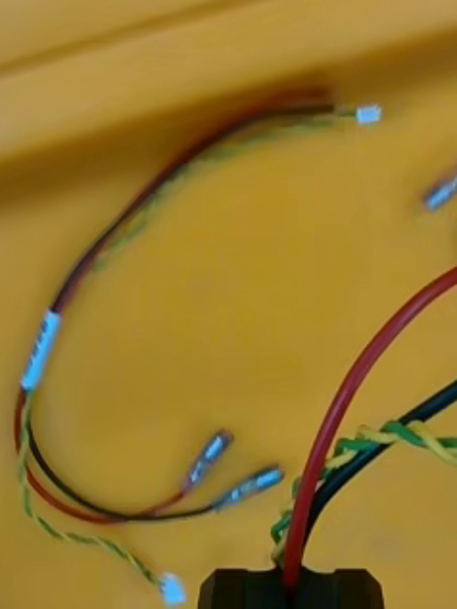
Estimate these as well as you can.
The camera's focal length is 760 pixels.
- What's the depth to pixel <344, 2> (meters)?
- 0.137 meters
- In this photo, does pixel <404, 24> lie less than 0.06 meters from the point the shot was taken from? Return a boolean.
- false
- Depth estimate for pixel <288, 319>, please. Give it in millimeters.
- 220 millimeters
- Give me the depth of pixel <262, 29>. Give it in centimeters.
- 13.9 centimeters
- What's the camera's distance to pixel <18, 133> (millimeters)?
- 145 millimeters
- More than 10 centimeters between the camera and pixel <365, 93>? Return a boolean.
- true
